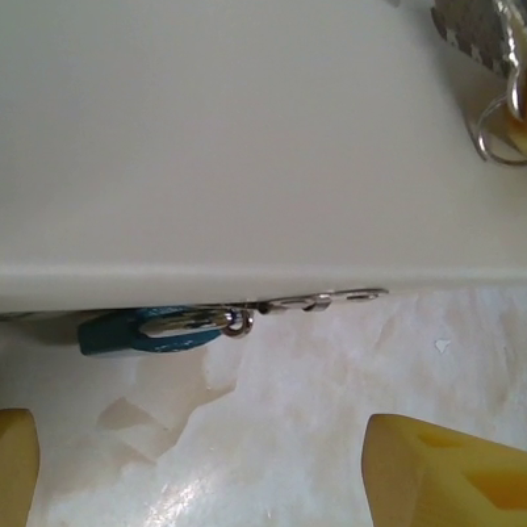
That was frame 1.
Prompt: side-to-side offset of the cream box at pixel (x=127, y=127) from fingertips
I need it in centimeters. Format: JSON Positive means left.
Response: {"left_cm": 0.7}

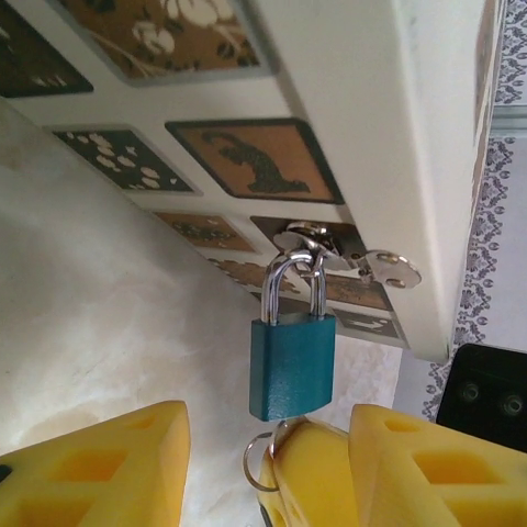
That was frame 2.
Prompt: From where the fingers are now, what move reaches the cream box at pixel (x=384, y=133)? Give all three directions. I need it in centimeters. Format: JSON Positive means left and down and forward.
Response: {"left_cm": -1.6, "down_cm": -6.2, "forward_cm": -0.6}

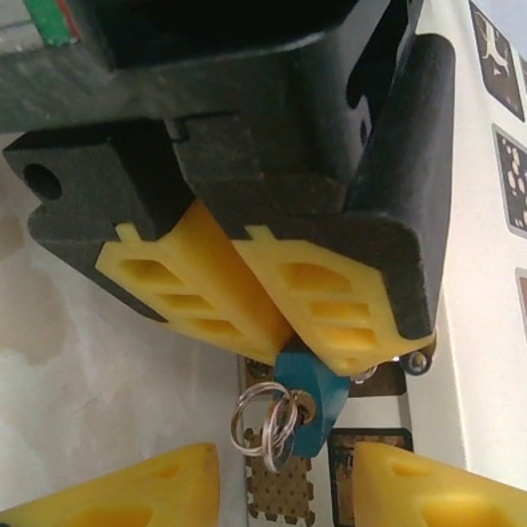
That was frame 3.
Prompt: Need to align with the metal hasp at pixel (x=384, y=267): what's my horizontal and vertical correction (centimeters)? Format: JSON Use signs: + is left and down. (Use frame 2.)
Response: {"left_cm": -2.9, "down_cm": -2.4}

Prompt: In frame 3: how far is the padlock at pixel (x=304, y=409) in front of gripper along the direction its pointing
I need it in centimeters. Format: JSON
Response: {"answer_cm": 1.7}

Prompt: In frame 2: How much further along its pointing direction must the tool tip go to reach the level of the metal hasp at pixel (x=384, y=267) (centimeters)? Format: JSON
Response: {"answer_cm": 2.8}

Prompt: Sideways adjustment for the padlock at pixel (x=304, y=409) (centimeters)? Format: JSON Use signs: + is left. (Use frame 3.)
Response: {"left_cm": -0.4}

